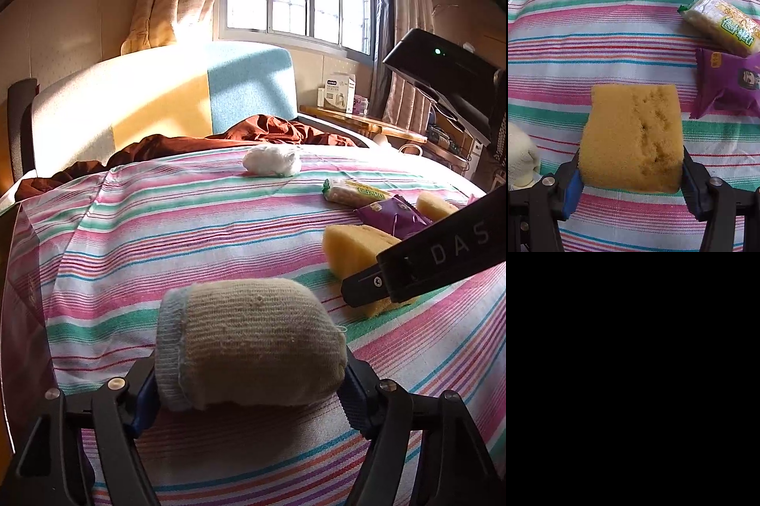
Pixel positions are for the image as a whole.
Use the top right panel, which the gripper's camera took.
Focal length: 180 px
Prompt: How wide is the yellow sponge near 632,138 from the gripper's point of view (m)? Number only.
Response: 0.059

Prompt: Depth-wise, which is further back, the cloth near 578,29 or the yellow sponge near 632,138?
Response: cloth

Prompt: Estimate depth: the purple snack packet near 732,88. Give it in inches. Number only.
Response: 4.0

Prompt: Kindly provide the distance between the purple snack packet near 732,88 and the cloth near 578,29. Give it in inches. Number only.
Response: 6.0

